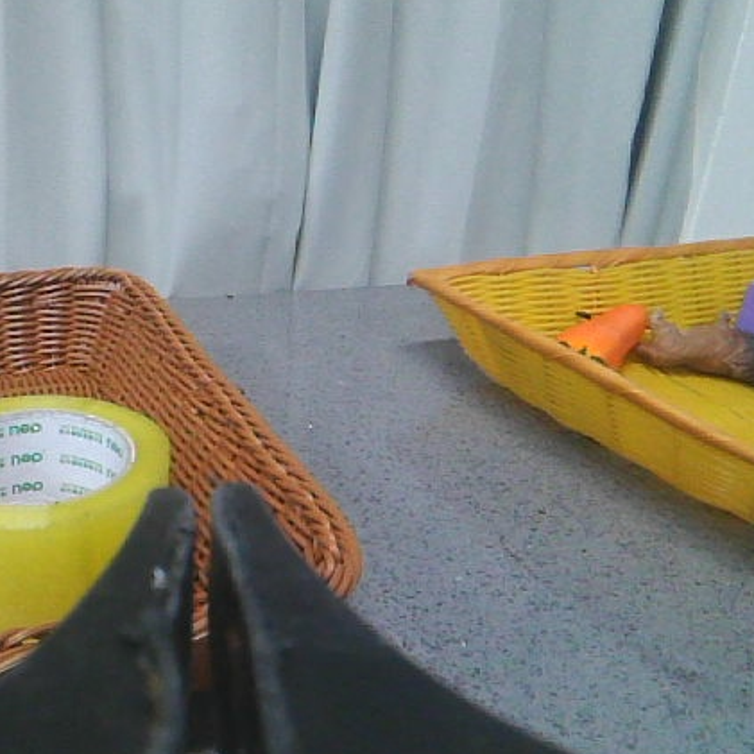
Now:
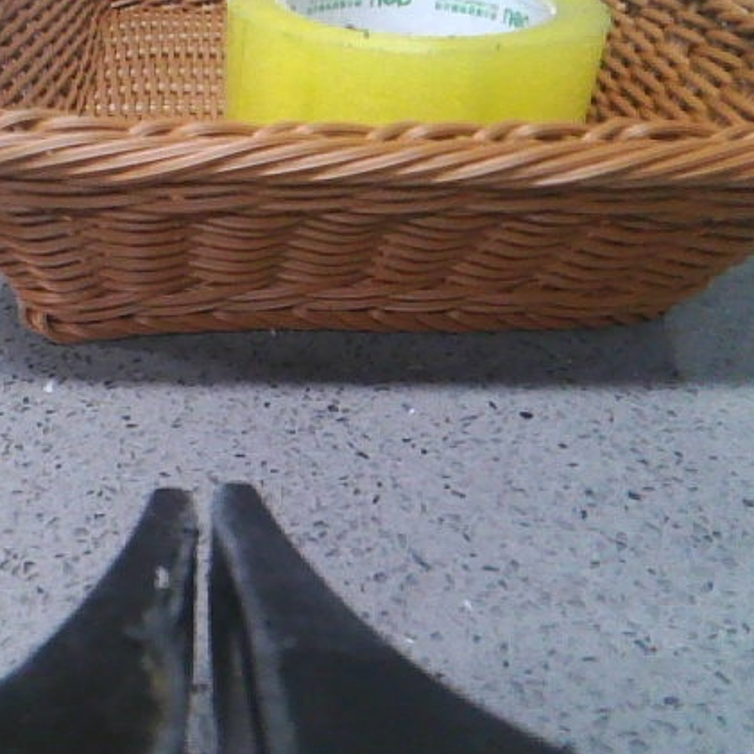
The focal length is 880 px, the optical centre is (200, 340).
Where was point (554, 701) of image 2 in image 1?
out of view
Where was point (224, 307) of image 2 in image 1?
out of view
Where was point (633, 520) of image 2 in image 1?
out of view
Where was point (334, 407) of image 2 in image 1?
out of view
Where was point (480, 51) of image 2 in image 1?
[75, 516]
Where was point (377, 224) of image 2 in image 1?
hidden
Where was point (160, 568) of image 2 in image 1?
on the gripper
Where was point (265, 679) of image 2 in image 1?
on the gripper
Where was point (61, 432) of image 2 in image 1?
out of view
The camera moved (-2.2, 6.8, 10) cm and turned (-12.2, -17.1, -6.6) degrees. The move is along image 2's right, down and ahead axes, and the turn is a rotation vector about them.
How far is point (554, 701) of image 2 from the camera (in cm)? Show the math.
Same point in image 1: out of view, so can't triangulate
Depth by eye ≈ 15.0 cm
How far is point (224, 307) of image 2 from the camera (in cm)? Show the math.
Same point in image 1: out of view, so can't triangulate
Depth by eye ≈ 21.9 cm
